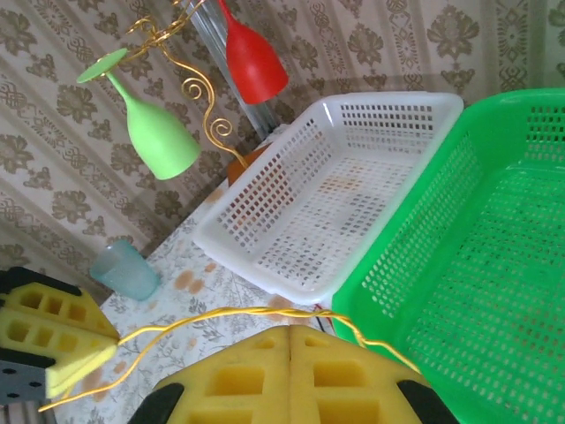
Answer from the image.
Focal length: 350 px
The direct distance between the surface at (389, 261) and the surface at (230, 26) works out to 40 centimetres.
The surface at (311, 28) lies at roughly 60 centimetres from the camera.
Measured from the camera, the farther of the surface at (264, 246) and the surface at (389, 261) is the surface at (264, 246).
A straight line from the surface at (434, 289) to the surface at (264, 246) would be 27 centimetres long.
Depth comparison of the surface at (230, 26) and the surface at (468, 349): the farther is the surface at (230, 26).
